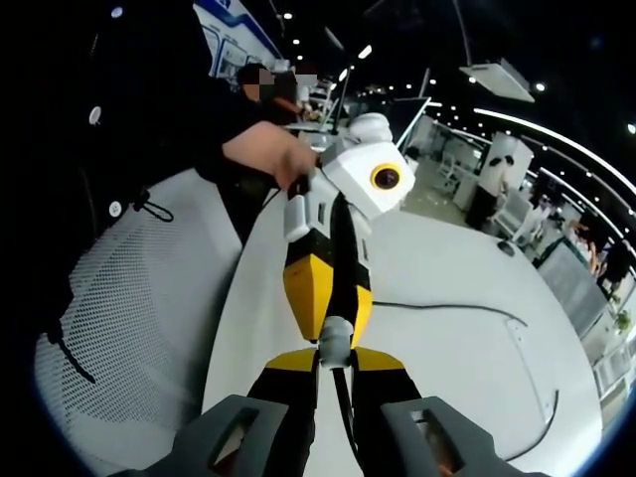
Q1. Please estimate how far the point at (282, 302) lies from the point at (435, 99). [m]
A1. 5.896m.

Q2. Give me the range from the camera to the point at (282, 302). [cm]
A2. 29.8cm.

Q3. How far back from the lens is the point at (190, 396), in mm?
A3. 163mm.

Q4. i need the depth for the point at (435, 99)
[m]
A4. 3.814m.

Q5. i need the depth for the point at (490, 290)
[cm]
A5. 42.5cm.

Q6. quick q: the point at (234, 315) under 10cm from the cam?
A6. No.

